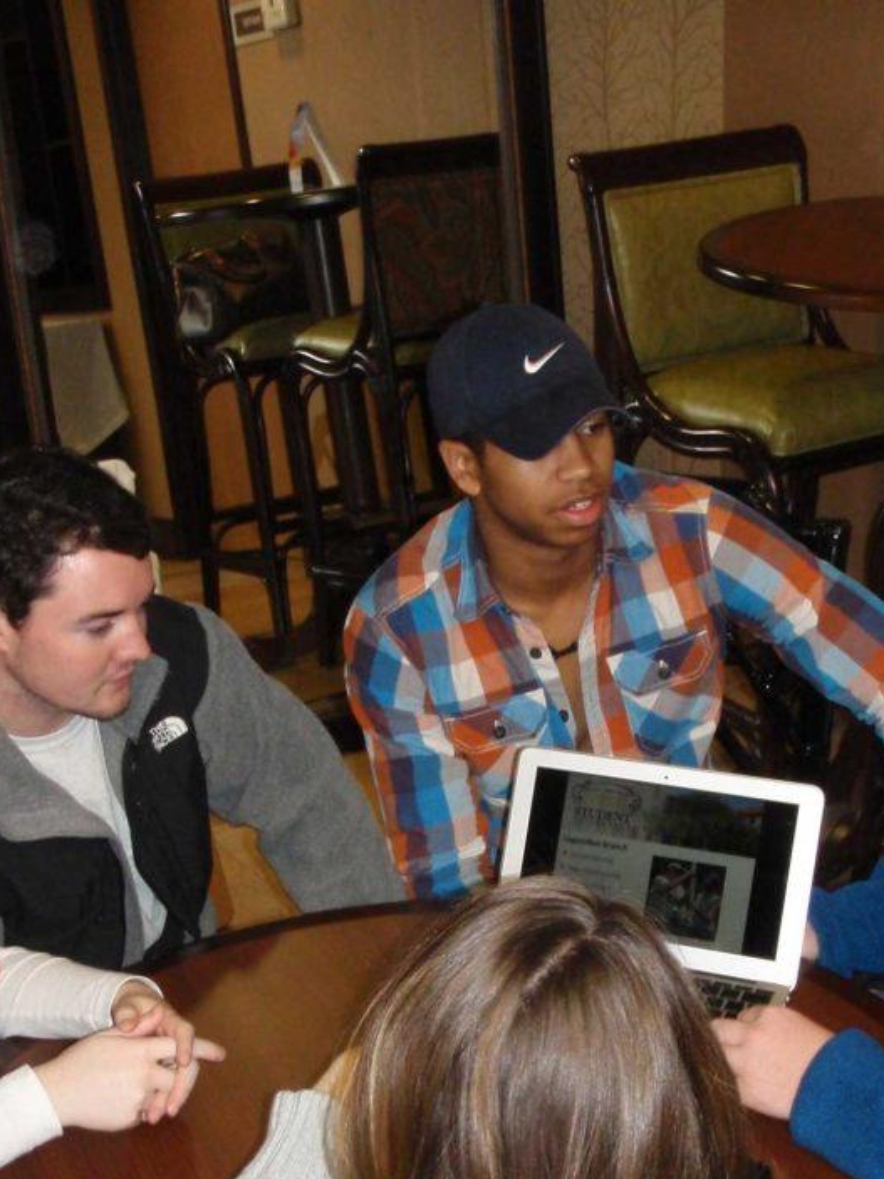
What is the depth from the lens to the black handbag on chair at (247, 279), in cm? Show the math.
Edges: (175, 302), (300, 266)
Physical span across the line of sight ≈ 25.2 cm
Span in the image = √((300 - 175)² + (302 - 266)²) = 130 px
Focal length ≈ 1840 px
Distance = focal length · physical span / span in the image = 1840 · 25.2 / 130 = 356.7 cm
